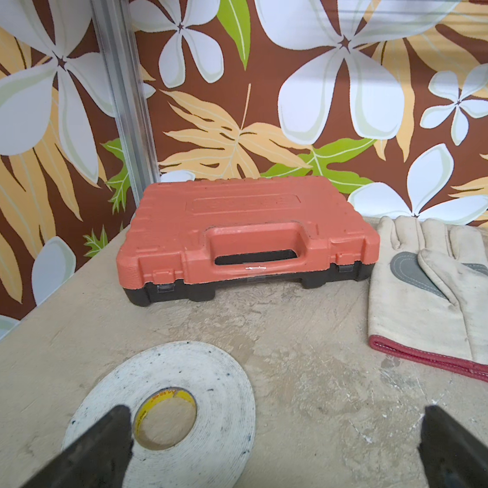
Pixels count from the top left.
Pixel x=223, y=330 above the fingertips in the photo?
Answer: yes
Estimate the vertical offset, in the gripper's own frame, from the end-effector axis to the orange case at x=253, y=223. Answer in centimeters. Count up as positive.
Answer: -2.2
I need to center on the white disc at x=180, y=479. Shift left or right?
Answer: left
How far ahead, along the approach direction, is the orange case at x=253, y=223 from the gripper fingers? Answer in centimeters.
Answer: 23.2
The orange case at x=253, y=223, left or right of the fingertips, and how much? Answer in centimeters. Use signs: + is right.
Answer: -2.4
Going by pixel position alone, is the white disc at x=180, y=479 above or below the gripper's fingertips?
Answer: below
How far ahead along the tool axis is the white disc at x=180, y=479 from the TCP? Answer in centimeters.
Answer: 3.5
